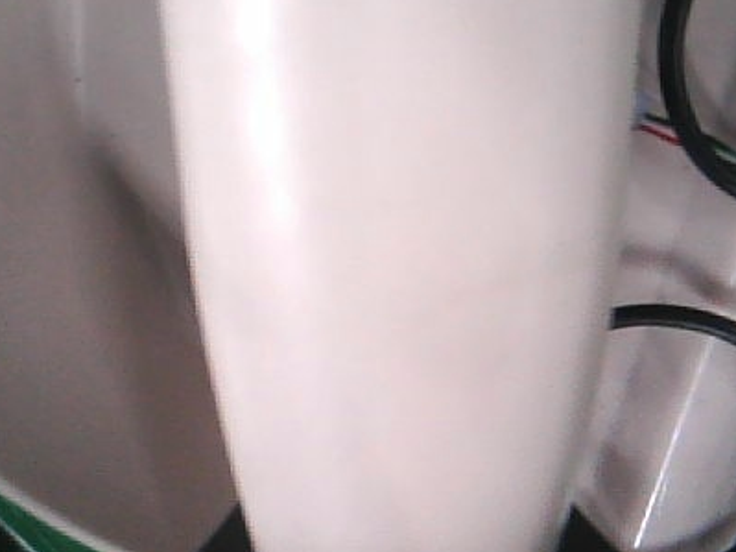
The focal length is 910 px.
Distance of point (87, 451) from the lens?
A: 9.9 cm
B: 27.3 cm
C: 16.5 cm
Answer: C
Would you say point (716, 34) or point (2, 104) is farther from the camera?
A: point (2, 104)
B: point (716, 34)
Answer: A
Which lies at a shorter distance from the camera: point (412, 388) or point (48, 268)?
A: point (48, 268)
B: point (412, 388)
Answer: B
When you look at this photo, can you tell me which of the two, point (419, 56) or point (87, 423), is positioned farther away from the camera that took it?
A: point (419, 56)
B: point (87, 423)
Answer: B
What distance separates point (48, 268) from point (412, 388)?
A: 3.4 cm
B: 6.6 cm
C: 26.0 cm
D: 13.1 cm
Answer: D
